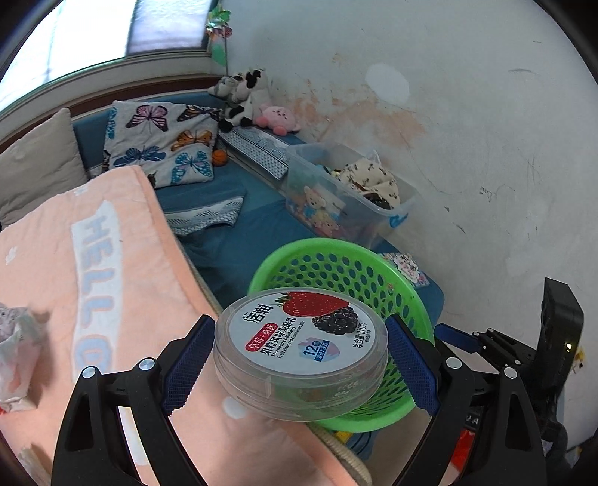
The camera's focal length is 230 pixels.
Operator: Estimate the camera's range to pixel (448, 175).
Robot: approximately 64.4 cm
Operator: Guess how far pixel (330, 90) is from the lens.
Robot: approximately 81.6 cm
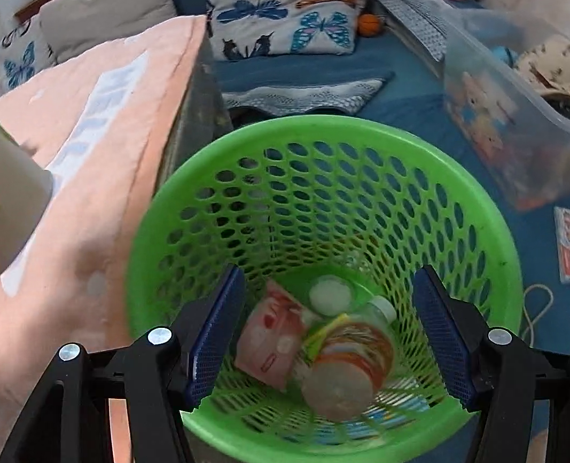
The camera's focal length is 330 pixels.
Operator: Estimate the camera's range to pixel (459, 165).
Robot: approximately 23.2 cm
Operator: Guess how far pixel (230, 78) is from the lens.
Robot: approximately 92.1 cm
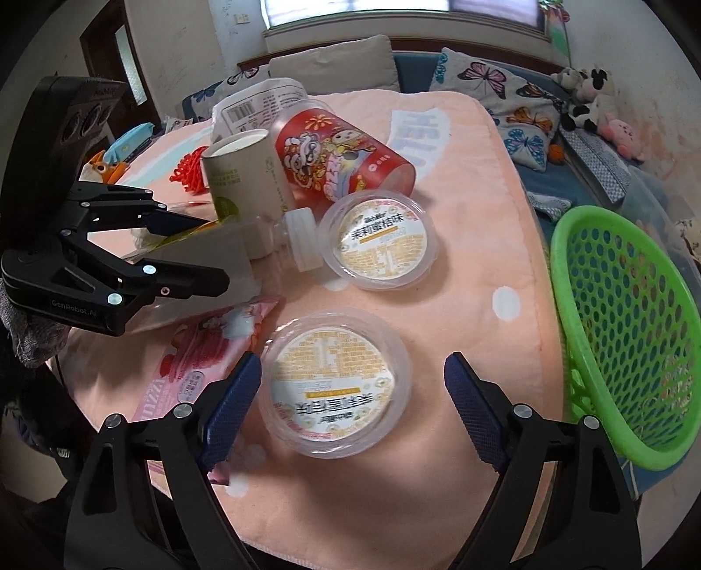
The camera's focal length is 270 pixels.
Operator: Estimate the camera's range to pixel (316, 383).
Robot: approximately 11.4 cm
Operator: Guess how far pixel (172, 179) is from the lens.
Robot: approximately 26.4 cm
